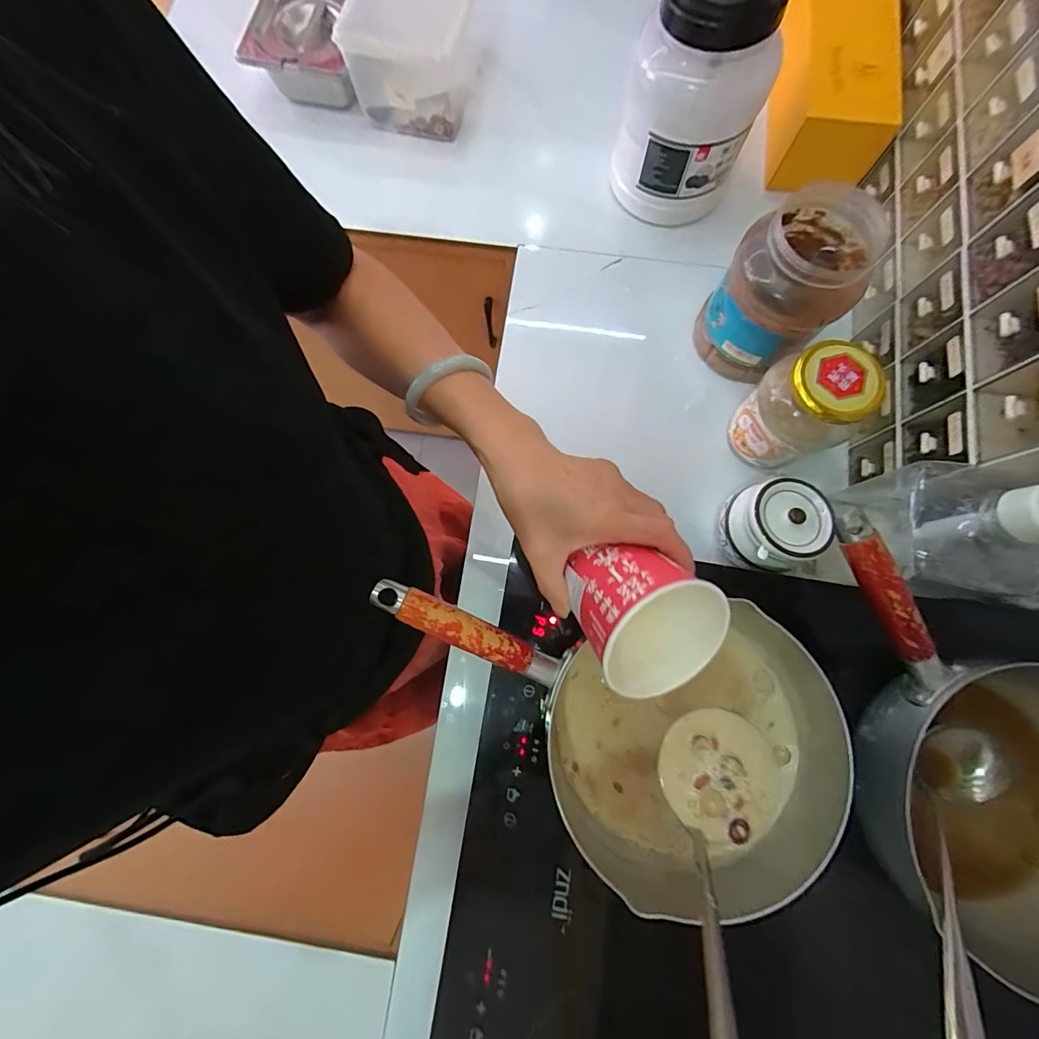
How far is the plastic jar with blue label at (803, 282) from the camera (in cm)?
49.5
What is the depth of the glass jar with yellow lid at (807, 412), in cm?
47.3
